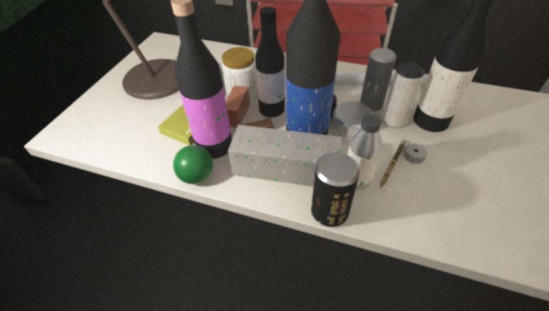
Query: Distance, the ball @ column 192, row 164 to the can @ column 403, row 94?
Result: 42.3 cm
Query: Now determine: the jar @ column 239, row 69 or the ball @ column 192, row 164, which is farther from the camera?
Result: the jar
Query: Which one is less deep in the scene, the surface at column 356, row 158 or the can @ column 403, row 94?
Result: the surface at column 356, row 158
